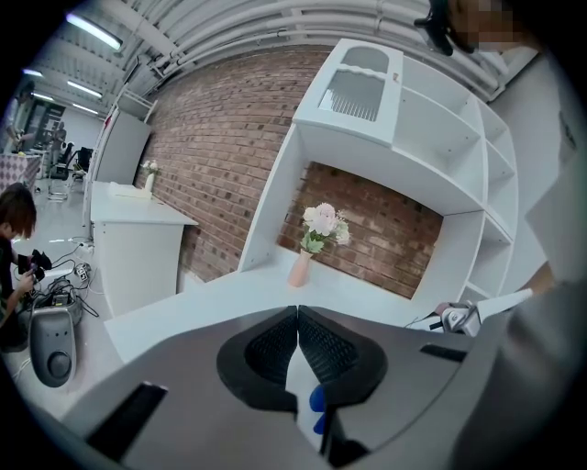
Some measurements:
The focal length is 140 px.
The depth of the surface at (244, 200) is 745 mm.
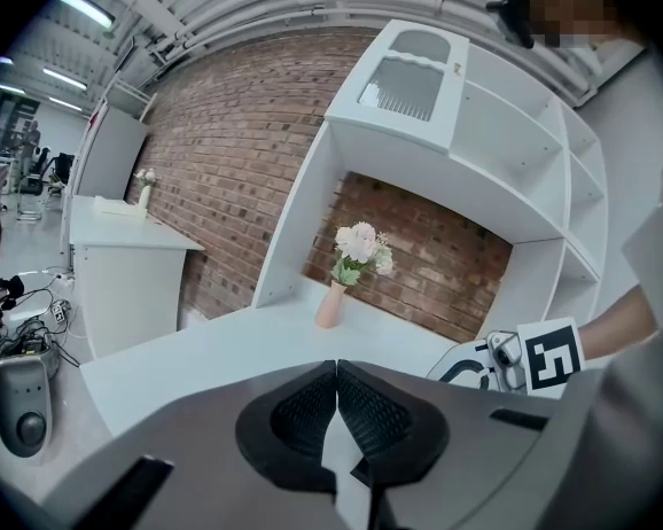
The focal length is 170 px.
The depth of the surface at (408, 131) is 310 mm.
